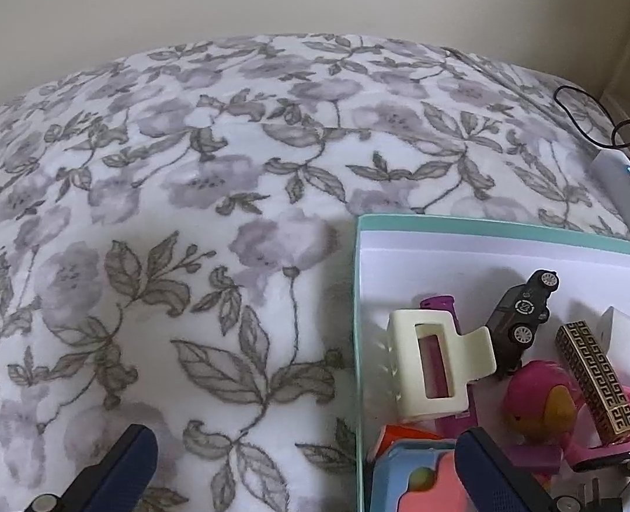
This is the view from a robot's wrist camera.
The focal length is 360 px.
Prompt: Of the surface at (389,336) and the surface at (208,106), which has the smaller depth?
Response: The surface at (389,336).

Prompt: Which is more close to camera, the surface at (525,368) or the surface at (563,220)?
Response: The surface at (525,368).

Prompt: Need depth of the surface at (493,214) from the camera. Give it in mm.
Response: Approximately 244 mm.

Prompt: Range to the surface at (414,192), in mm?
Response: Approximately 251 mm.

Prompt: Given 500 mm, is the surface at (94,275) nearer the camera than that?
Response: Yes.

